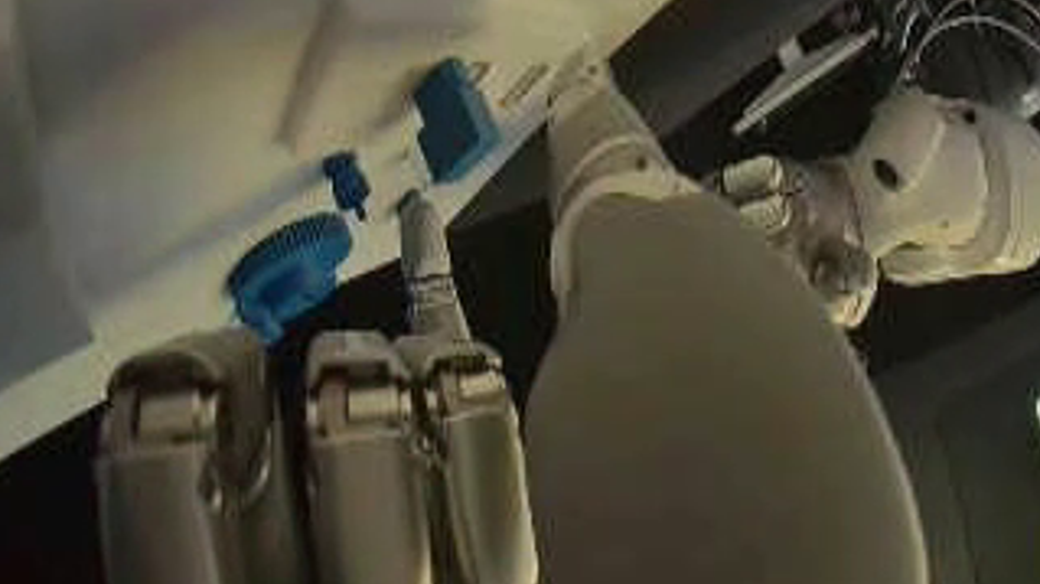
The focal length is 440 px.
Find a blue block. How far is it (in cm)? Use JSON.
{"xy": [454, 112], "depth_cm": 12.2}
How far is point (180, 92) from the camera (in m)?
0.070
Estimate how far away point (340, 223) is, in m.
0.186
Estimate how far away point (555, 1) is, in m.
0.135
